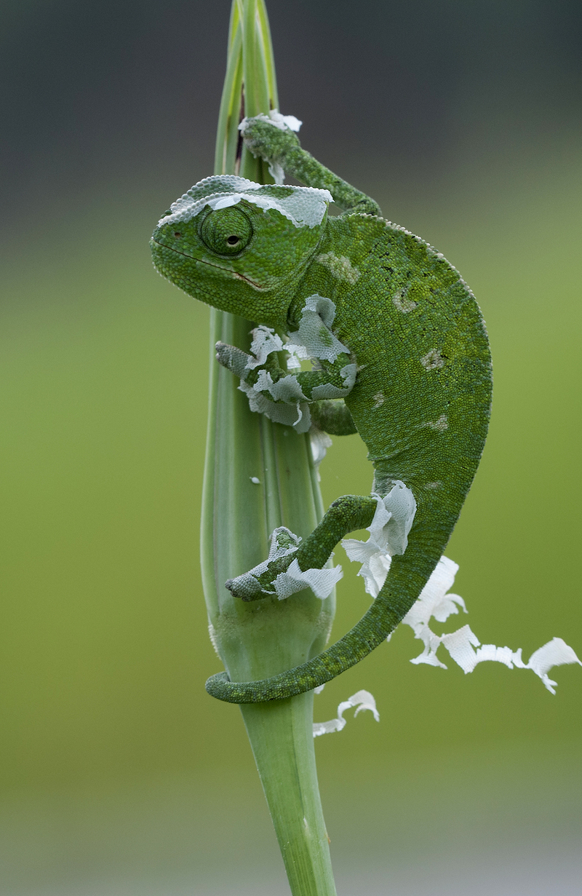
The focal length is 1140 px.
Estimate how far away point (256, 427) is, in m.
0.197
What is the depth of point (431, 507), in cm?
19.6
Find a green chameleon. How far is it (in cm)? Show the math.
Location: (353, 381)
Edges: (272, 112), (398, 623)
Span in pixels = √((398 - 272)² + (623 - 112)²) = 526 px
Real span ≈ 9.0 cm
Depth = focal length · real span / span in pixels = 1140 · 9.0 / 526 = 19.5 cm
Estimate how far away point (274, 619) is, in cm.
19.2
